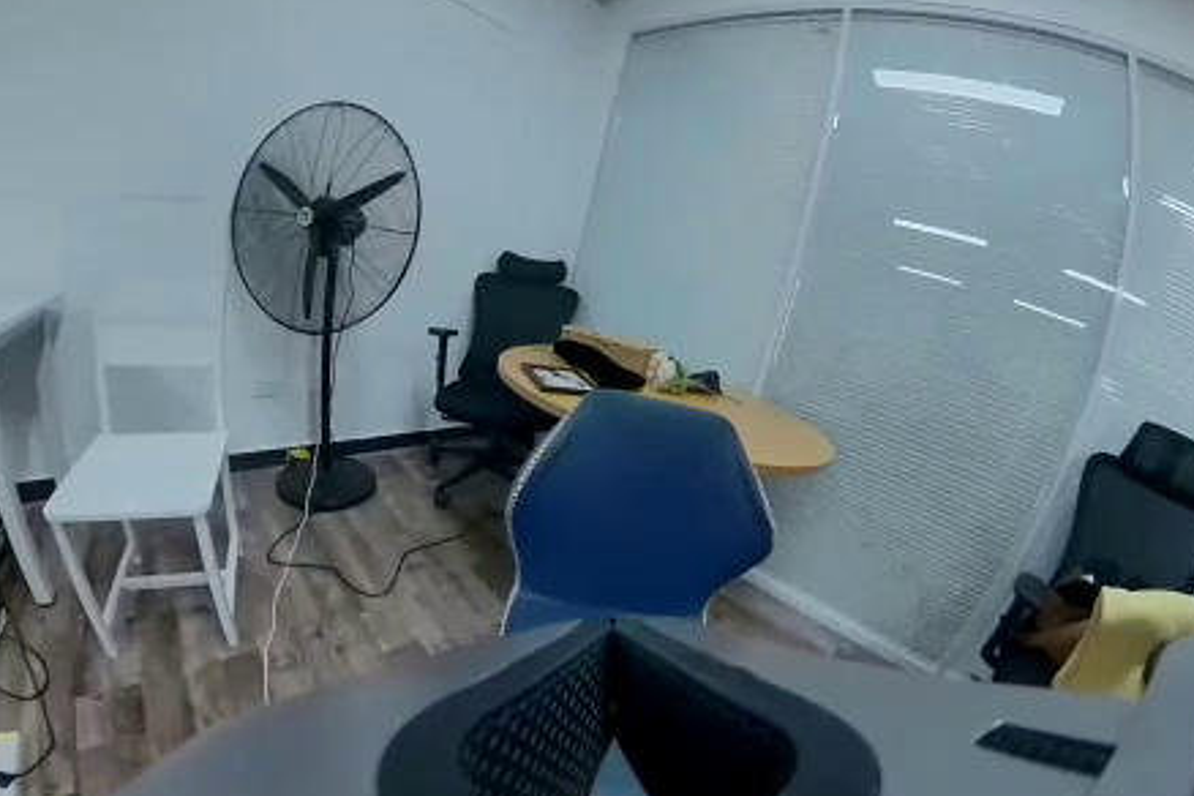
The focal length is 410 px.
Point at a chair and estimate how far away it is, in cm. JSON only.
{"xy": [639, 513], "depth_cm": 68.0}
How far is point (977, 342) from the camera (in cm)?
102.8
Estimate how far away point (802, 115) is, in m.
1.274
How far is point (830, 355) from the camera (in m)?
1.348
